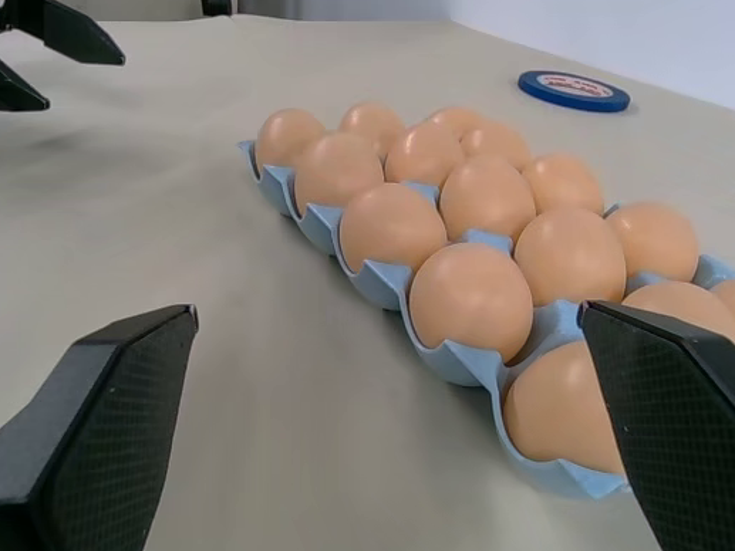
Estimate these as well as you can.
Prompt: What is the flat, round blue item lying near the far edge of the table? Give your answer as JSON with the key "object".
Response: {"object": "what looks like a roll of blue tape"}

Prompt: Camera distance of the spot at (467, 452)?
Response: 0.179 meters

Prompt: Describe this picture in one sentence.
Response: A gripper with dark, textured fingers is over a pale table that holds a light blue tray of brown eggs, with a round blue item farther back and part of another dark gripper at the upper left.

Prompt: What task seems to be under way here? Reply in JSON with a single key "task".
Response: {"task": "handling eggs in a tray with a robot gripper"}

